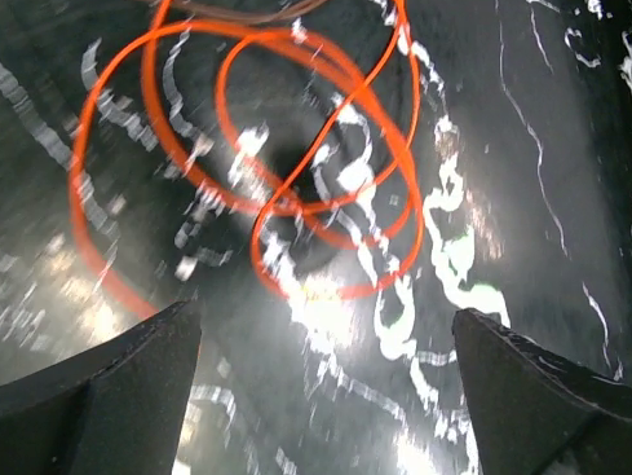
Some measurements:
distance from camera to the spot at pixel column 116, row 407 (m)? 0.087 m
Looking at this photo, what's the depth of the spot at pixel column 167, row 110 (m)? 0.193 m
i need the depth for the spot at pixel column 48, row 57
In m, please. 0.181 m
What's the depth of the spot at pixel column 140, row 44 in this frame (m)? 0.186 m
Find the distance between the spot at pixel column 168, row 30 and the camera. In m, please. 0.188 m
